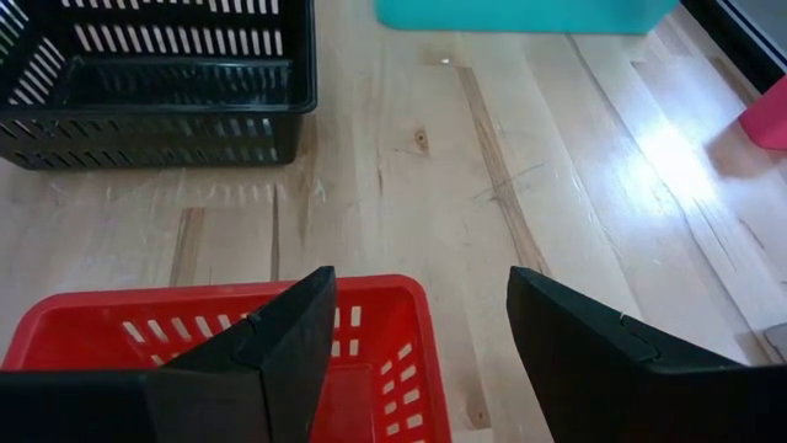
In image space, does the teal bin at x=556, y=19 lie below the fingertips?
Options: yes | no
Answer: no
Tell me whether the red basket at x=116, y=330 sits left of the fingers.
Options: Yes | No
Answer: Yes
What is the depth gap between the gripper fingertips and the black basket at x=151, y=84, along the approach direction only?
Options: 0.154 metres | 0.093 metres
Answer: 0.154 metres
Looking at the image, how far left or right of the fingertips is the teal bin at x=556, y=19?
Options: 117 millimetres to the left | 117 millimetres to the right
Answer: 117 millimetres to the right
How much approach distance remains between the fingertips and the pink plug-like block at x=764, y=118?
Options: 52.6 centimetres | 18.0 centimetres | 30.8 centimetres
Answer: 18.0 centimetres
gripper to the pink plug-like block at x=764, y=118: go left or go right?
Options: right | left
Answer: right
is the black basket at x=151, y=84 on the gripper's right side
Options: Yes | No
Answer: No
